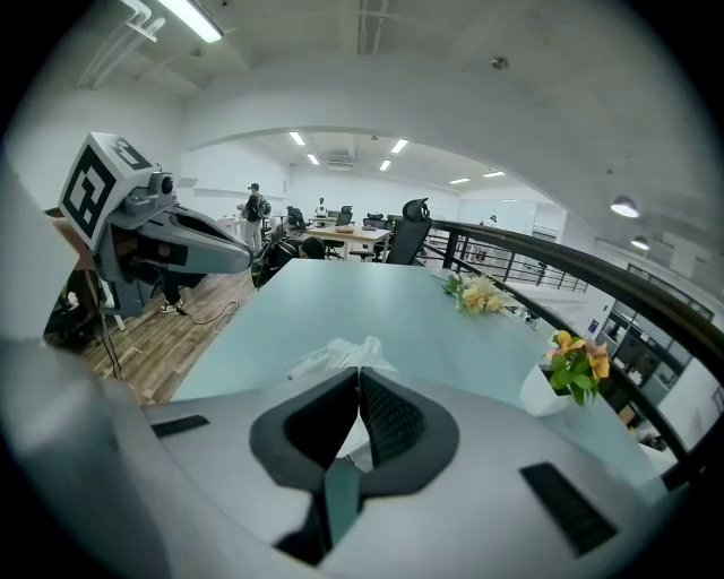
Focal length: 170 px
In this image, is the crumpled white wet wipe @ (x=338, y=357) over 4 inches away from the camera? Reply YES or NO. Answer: YES
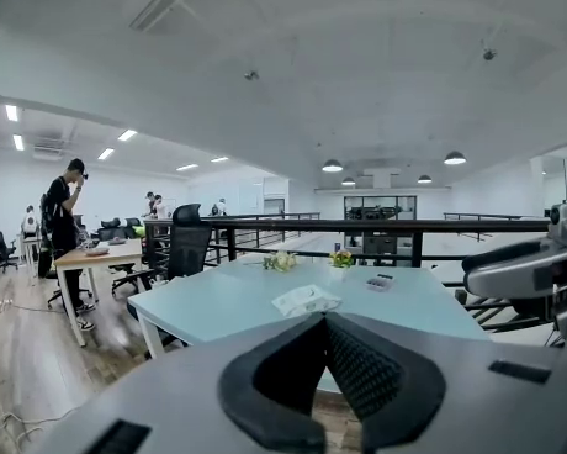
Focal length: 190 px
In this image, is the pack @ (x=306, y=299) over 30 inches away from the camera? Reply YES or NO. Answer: NO
